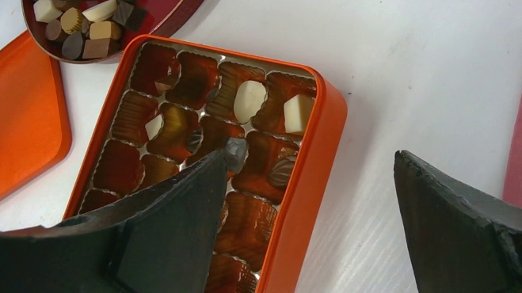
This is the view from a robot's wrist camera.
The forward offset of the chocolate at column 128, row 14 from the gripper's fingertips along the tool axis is 0.221 metres.
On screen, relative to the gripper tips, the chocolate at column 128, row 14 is higher.
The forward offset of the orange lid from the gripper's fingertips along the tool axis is 0.167 metres.
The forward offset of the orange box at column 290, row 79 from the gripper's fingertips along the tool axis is 0.092 metres.
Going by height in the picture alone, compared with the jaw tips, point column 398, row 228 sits lower.
